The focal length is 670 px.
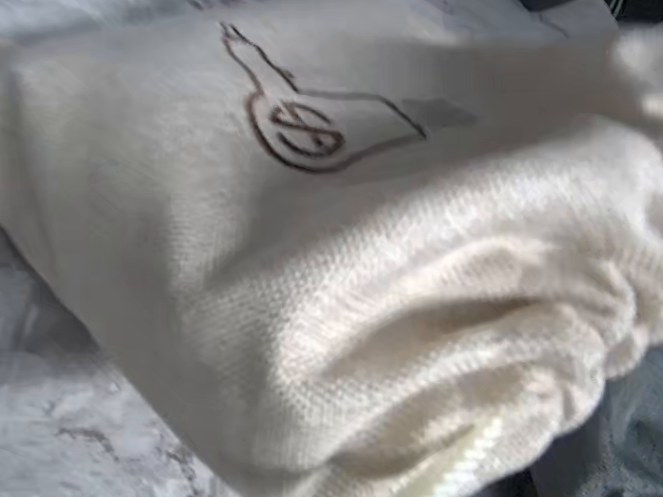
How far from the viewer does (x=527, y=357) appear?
131 mm

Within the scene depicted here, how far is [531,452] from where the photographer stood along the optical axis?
12.7 centimetres

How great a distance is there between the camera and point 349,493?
11.8cm

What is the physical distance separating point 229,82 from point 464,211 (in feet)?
0.317

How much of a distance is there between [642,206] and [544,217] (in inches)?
1.05

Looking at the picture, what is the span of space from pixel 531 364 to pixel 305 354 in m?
0.041

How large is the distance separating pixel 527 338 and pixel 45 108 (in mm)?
131

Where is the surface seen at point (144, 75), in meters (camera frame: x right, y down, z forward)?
(-0.054, -0.046, 0.189)

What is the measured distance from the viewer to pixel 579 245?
0.152 metres

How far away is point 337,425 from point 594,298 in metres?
0.060

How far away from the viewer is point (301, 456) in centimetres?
11.5

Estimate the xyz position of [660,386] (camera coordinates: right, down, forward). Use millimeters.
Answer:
(114, 49, 276)

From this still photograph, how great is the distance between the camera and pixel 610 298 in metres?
0.148

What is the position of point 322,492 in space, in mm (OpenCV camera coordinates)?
(-2, 40, 118)

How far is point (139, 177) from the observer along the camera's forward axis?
0.159m

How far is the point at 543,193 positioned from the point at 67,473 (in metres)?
0.131

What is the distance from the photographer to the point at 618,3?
72.5 cm

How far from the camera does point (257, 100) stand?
0.207 m
